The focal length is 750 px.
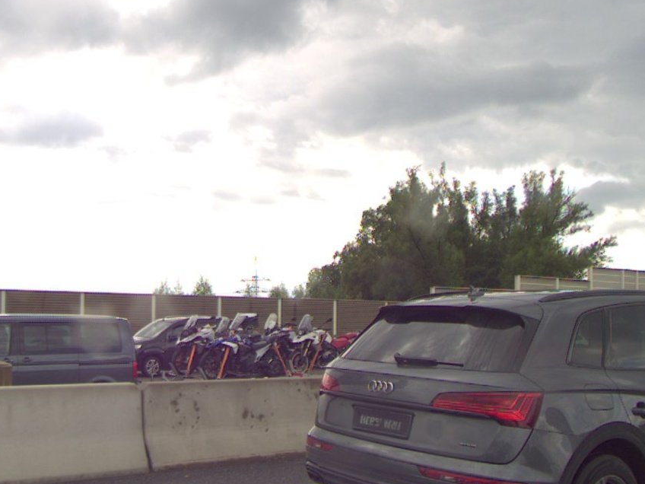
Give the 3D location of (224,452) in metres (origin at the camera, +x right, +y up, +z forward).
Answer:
(-0.39, -0.80, 2.89)

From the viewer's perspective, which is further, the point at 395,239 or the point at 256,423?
the point at 395,239

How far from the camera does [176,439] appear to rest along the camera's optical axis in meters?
2.86

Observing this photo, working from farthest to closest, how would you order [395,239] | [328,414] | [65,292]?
[395,239]
[65,292]
[328,414]

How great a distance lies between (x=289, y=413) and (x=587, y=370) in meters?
2.14

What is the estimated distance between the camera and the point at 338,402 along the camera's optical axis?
3343 millimetres

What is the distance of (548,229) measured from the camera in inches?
3324

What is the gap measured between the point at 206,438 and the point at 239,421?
0.16 metres

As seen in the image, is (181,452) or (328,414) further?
(328,414)

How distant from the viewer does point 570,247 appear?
266 feet

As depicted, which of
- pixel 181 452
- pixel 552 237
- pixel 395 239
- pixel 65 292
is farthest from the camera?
pixel 552 237

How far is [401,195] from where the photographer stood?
72826mm

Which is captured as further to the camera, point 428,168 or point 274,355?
point 428,168

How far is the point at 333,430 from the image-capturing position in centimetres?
328

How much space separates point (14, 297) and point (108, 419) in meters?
34.3

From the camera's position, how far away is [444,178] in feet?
256

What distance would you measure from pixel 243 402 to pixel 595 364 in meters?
2.42

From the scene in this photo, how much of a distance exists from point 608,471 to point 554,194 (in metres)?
82.2

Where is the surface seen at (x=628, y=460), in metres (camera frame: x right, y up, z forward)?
(1.74, -1.23, 4.69)

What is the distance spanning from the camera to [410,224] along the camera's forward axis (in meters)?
73.2

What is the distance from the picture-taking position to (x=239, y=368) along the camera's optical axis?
10.2 ft

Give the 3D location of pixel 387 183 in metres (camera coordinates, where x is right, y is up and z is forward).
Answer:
(6.31, 5.70, 81.46)

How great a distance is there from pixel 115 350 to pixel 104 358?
0.28 meters
